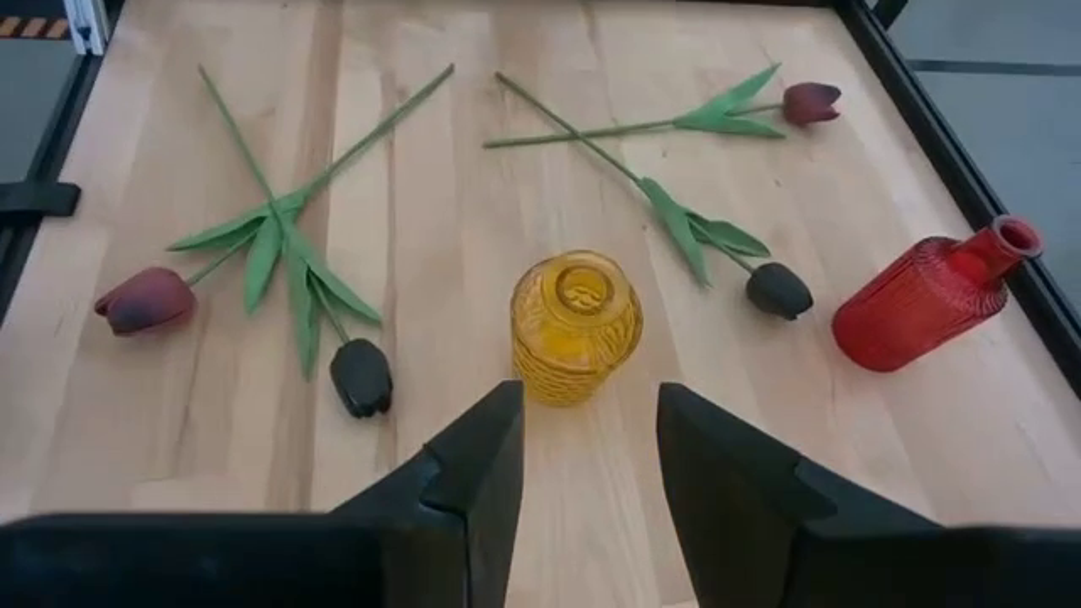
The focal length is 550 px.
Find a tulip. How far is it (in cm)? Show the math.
Position in the image: (147, 303)
Edges: (130, 279), (161, 328)
Size in pixels = sqrt((161 - 130)^2 + (328 - 279)^2) = 58 px
Actual size ≈ 3.2 cm
Distance = focal length * actual size / size in pixels = 550 * 3.2 / 58 = 30.3 cm
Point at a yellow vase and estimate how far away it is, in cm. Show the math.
Position in the image: (576, 309)
Edges: (512, 327), (640, 327)
Size in pixels = 640 - 512 = 128 px
Actual size ≈ 6.8 cm
Distance = focal length * actual size / size in pixels = 550 * 6.8 / 128 = 29.2 cm
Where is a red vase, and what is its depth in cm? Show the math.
Position in the image: (936, 293)
Edges: (913, 246), (962, 331)
Size in pixels = sqrt((962 - 913)^2 + (331 - 246)^2) = 98 px
Actual size ≈ 5.9 cm
Distance = focal length * actual size / size in pixels = 550 * 5.9 / 98 = 33.1 cm
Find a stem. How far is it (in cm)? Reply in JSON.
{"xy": [509, 83], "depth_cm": 48.7}
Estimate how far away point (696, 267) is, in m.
0.41
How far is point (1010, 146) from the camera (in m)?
1.92
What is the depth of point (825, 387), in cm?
37.9
